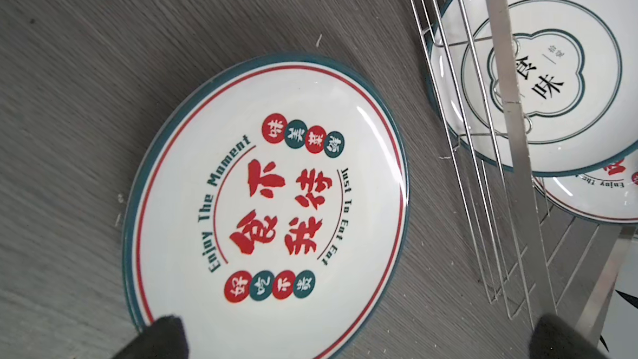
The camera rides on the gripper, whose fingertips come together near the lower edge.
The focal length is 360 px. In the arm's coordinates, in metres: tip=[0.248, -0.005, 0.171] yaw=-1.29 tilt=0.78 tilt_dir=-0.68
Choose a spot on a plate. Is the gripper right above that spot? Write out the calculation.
Plate: pixel (266, 221)
Going straight down, the gripper lands at: (193, 221)
Gap right in the image ≈ 0.045 m
Gap up in the image ≈ -0.009 m
Image right, in the arm's axes = (cos(yaw), sin(yaw)) = (cos(-1.29), sin(-1.29)) = (0.277, -0.961)
Image up, in the arm's axes = (-sin(yaw), cos(yaw)) = (0.961, 0.277)
Move = gap right * image right + gap up * image up = 0.045 * (0.277, -0.961) + (-0.009) * (0.961, 0.277) = (0.004, -0.046) m
Target = tip + move = (0.248, -0.005) + (0.004, -0.046) = (0.252, -0.051) m
Distance to move = sqrt(0.004^2 + (-0.046)^2) = 0.046 m
Lined up (within 0.02 m)? 0.046 >= 0.02, so no
